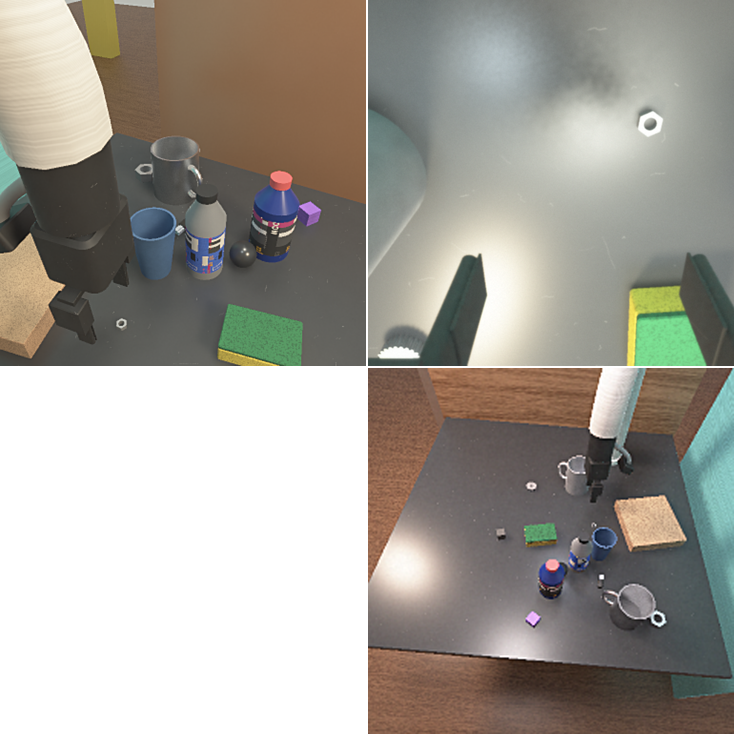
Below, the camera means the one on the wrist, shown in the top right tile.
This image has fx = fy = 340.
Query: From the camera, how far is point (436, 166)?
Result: 21.9cm
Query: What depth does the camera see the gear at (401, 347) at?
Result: 27.8cm
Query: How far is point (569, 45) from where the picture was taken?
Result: 18.4cm
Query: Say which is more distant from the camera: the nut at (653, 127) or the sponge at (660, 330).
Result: The sponge
